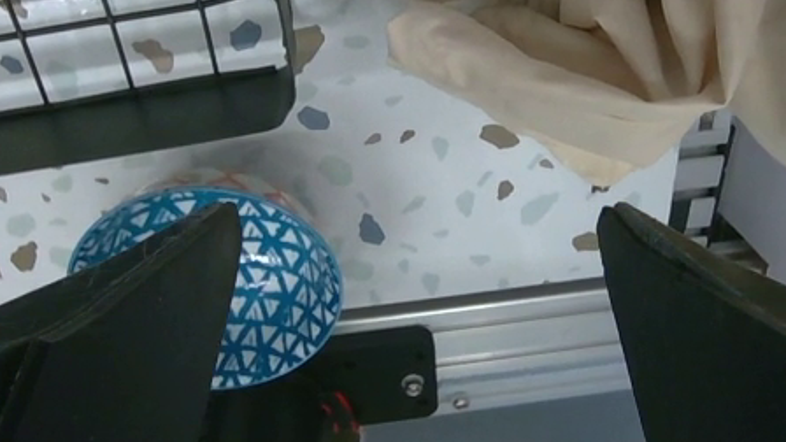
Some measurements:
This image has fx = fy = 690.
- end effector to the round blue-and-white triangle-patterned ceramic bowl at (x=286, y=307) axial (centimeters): 7.1
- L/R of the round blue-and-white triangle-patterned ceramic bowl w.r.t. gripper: left
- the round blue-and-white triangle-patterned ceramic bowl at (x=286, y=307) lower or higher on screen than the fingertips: lower
